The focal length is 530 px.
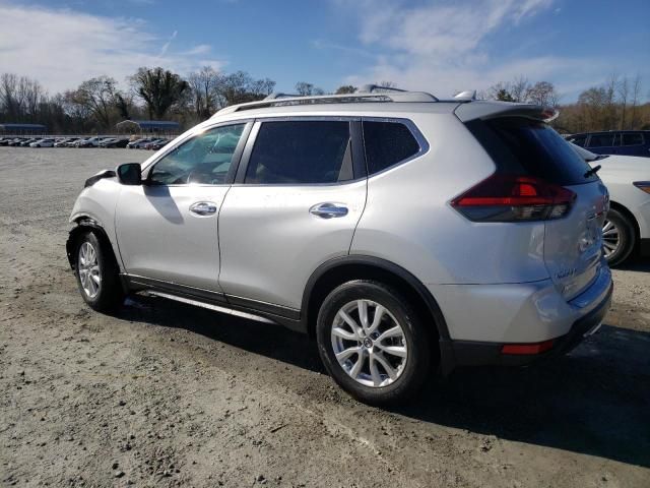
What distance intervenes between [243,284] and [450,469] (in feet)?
5.71

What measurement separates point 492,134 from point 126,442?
2510 mm

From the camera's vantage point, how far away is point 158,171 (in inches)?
166

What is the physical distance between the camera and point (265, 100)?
3957 mm

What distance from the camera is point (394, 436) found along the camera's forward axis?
2.87 m

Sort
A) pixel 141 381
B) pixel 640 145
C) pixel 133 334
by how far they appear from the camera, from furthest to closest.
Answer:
pixel 640 145 > pixel 133 334 > pixel 141 381

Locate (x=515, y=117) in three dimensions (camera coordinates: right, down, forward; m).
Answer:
(1.07, -0.71, 2.98)

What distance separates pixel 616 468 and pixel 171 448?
7.26 ft

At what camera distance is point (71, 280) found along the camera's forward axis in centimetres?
585

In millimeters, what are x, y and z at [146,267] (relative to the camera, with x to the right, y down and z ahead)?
(-1423, 191, 4250)

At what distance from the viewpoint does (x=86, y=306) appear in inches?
195

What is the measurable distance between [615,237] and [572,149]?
3247 millimetres

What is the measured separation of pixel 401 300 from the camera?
286 centimetres

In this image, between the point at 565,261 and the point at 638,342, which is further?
the point at 638,342

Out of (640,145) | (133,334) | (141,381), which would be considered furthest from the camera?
(640,145)

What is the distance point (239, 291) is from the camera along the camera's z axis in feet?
11.9

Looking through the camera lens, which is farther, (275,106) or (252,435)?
(275,106)

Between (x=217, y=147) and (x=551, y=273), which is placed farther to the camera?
(x=217, y=147)

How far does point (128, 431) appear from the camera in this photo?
290 cm

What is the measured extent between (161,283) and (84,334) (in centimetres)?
78

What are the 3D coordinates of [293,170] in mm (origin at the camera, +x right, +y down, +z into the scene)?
(-205, -473, 3416)

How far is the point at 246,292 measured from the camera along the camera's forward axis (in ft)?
11.8

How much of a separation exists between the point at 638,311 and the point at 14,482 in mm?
4839
